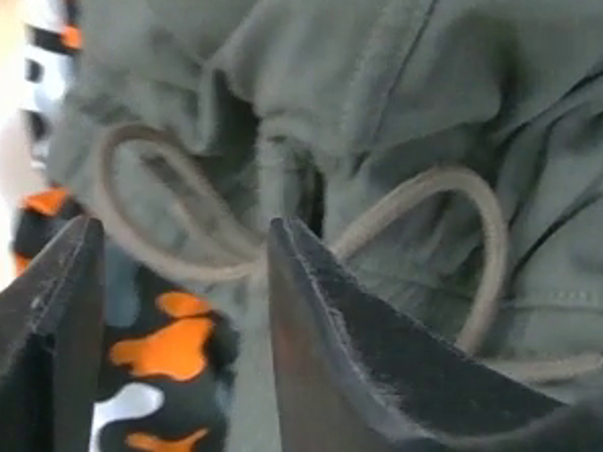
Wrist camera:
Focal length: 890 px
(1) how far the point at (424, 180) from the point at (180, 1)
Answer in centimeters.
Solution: Best guess: 7.1 cm.
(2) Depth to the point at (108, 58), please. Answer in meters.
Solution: About 0.250 m.
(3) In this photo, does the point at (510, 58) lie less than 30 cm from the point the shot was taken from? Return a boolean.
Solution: True
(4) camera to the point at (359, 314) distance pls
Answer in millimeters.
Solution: Looks like 101 mm.
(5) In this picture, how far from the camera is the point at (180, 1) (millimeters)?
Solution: Maybe 204 mm.
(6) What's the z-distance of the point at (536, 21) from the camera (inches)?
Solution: 7.5 in or so.
